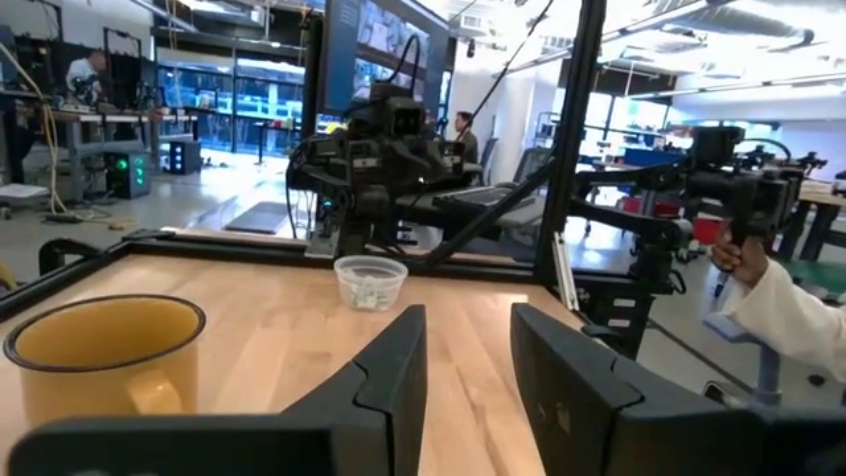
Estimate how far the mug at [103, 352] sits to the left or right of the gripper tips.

It's 268 mm left.

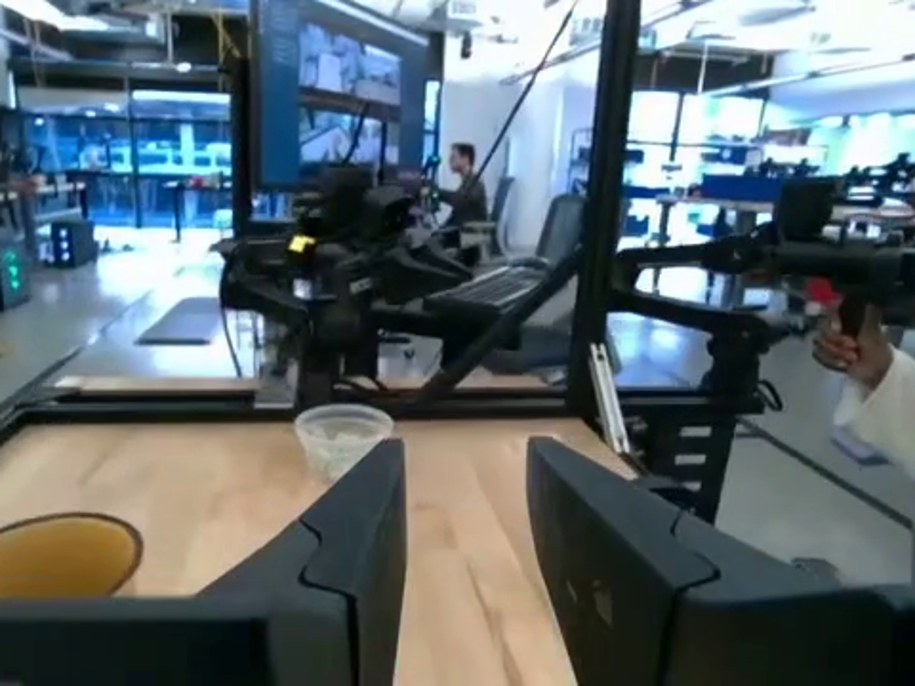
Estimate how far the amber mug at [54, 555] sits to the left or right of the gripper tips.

It's 243 mm left.

